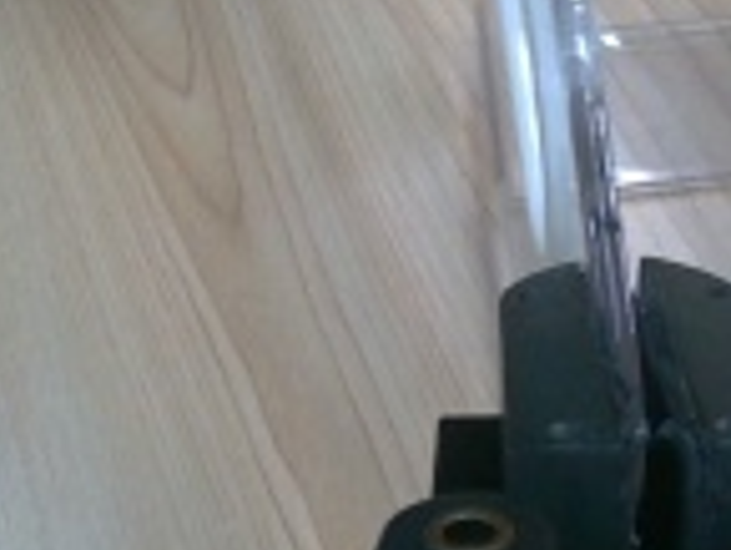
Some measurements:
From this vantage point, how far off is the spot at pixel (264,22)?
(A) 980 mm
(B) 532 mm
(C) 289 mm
C

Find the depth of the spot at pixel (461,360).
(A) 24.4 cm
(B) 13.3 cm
A

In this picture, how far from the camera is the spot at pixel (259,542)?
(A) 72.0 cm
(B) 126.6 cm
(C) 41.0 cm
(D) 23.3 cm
D

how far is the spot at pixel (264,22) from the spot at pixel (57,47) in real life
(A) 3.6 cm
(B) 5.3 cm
B

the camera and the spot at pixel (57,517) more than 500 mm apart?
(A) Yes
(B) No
B

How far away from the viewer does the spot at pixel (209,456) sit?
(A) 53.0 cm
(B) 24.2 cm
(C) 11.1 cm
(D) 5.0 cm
B

